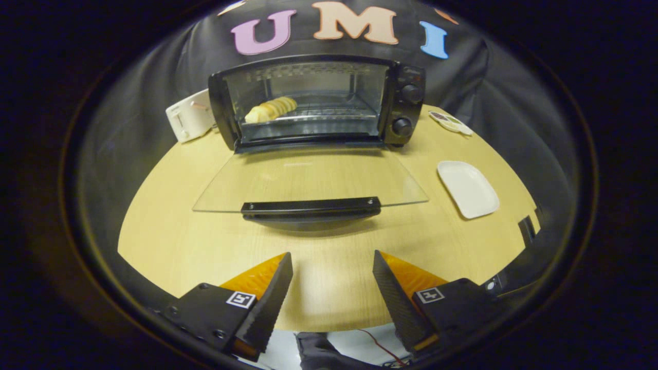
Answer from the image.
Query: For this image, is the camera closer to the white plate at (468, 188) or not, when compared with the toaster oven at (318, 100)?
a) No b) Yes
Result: b
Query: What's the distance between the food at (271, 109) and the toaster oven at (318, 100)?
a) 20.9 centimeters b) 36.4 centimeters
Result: a
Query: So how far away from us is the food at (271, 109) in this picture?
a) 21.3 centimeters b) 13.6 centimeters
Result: a
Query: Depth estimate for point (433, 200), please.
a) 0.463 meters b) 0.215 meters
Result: b
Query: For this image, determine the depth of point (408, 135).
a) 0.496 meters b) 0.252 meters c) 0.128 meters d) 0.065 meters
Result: b
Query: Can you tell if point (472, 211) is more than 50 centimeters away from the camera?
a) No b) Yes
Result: a
